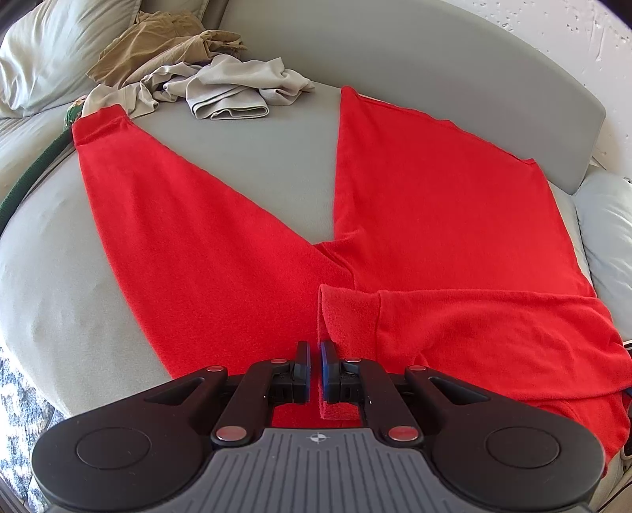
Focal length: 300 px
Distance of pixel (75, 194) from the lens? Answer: 0.216 m
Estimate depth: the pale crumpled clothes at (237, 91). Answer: 0.343 m
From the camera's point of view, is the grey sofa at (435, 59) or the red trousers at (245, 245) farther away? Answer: The grey sofa
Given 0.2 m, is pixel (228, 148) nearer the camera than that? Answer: Nope
